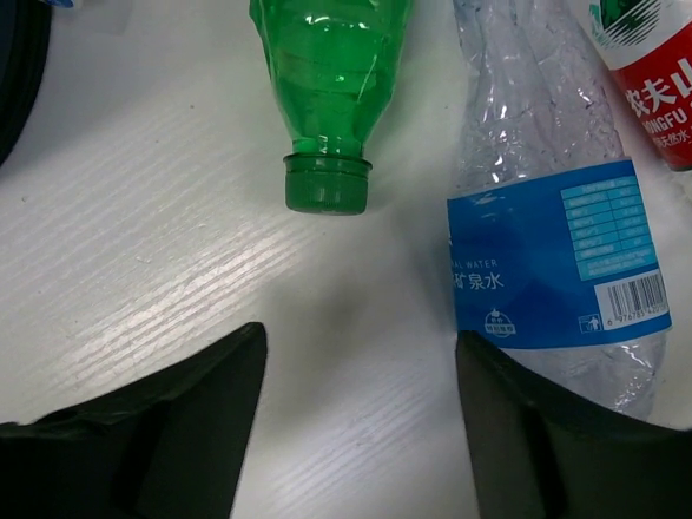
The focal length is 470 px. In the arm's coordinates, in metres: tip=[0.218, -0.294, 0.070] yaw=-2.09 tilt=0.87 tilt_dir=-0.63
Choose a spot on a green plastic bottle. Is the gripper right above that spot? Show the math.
Green plastic bottle: at (331, 50)
Going straight down, the gripper lands at: (347, 322)
Offset right in the image ≈ -0.009 m
Offset up in the image ≈ 0.094 m
Image right, in the arm's axes = (cos(yaw), sin(yaw)) = (cos(-2.09), sin(-2.09)) = (-0.496, -0.868)
Image up, in the arm's axes = (-sin(yaw), cos(yaw)) = (0.868, -0.496)
Move = offset right * image right + offset up * image up = -0.009 * (-0.496, -0.868) + 0.094 * (0.868, -0.496) = (0.086, -0.039) m
New position = tip + move = (0.218, -0.294) + (0.086, -0.039) = (0.304, -0.333) m
Length of the move = sqrt(0.086^2 + (-0.039)^2) = 0.094 m
Lined up (within 0.02 m)? 0.094 >= 0.02, so no
